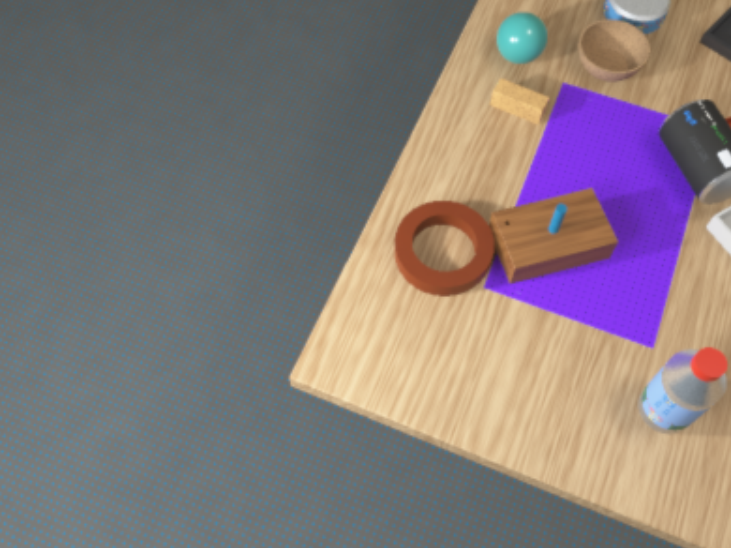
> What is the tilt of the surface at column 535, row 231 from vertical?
90°.
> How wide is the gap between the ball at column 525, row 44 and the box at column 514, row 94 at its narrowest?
3.7 centimetres.
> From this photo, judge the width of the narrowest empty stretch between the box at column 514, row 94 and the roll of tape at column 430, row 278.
17.0 centimetres.
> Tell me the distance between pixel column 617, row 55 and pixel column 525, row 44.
14.7 centimetres.
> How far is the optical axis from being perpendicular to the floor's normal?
63°.
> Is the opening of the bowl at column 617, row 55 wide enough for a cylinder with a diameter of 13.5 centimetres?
Nope.
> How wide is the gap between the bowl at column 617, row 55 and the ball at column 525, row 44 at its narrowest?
4.1 centimetres.
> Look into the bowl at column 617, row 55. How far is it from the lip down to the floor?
3.5 centimetres.
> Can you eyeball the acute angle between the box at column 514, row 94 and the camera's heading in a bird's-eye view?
61°.
